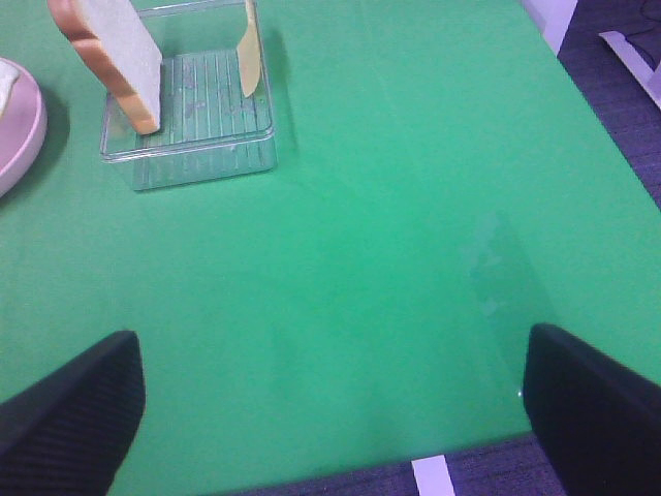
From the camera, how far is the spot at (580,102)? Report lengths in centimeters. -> 45.8 cm
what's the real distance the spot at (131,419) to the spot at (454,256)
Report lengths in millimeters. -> 295 mm
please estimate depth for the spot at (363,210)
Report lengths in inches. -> 15.9 in
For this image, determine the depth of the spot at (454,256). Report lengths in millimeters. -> 375 mm
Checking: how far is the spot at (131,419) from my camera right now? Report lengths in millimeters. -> 113 mm
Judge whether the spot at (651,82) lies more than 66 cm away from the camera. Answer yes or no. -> yes
